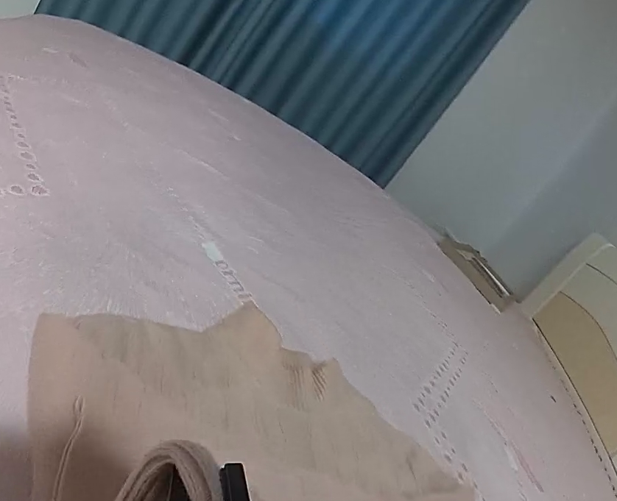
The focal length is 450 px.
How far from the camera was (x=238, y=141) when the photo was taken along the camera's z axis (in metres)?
0.938

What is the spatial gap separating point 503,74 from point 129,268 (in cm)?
224.5

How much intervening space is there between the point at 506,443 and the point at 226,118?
0.904m

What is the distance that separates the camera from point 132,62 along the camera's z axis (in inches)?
42.19

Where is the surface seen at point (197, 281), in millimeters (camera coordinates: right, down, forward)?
(-104, 28, 418)

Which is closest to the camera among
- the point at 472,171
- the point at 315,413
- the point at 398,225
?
the point at 315,413

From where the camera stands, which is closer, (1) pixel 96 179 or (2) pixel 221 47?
(1) pixel 96 179

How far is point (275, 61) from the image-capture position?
1.987m

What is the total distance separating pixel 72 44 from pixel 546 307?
1966 mm

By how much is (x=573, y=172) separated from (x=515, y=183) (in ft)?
1.209

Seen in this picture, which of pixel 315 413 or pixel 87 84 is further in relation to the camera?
pixel 87 84

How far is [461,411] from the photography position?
0.608 meters

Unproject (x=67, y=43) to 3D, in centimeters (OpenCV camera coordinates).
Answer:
(-53.4, -54.3, 92.3)

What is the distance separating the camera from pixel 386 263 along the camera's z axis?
2.991 feet

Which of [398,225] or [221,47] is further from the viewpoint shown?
[221,47]

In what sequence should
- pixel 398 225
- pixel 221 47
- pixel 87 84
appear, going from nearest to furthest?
pixel 87 84 < pixel 398 225 < pixel 221 47

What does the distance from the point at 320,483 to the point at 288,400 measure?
0.240 ft

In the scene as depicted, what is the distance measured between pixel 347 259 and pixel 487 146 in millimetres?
1800

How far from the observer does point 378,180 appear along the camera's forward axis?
228.3 centimetres

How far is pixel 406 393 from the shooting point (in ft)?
1.732

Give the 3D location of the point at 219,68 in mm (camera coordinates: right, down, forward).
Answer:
(-355, -840, 1933)

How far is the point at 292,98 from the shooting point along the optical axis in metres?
2.074

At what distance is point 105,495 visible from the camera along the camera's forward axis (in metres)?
0.166
